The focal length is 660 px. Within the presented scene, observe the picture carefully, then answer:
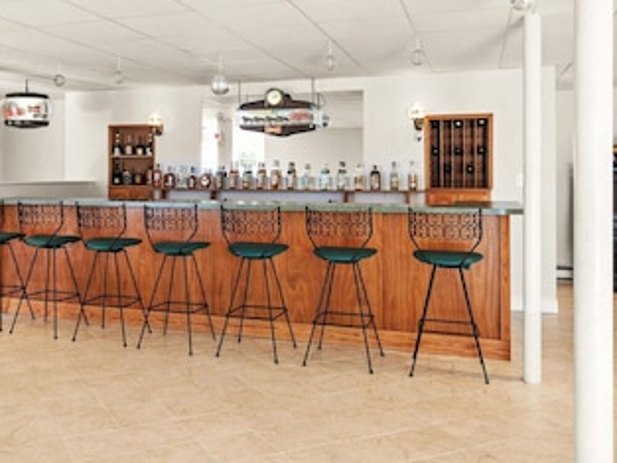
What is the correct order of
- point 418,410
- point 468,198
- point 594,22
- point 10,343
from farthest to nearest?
point 468,198
point 10,343
point 418,410
point 594,22

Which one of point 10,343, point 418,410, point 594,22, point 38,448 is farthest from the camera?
point 10,343

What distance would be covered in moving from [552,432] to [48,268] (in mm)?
4625

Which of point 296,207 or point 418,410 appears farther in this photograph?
point 296,207

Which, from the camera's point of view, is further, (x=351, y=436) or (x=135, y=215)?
(x=135, y=215)

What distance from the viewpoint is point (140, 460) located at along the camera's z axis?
10.7ft

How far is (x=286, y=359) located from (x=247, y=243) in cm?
97

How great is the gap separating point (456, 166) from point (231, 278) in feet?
10.2

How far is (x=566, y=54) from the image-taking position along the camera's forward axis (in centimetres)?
619

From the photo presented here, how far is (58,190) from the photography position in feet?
26.2

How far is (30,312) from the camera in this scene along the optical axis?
20.8ft

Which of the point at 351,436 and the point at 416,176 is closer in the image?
the point at 351,436

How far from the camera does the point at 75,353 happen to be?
16.6 feet

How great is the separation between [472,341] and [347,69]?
323cm

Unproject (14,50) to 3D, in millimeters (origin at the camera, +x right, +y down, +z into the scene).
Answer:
(-2628, -1619, 5493)

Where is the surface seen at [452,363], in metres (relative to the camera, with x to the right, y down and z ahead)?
(1.03, 0.95, 5.11)

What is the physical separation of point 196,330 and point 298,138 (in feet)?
30.1

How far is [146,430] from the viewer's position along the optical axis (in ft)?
11.9

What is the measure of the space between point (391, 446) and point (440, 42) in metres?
3.47

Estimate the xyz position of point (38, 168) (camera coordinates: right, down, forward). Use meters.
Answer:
(-4.07, -0.94, 9.44)

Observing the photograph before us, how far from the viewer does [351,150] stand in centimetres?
1397

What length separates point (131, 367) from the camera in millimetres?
4744

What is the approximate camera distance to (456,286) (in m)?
5.34
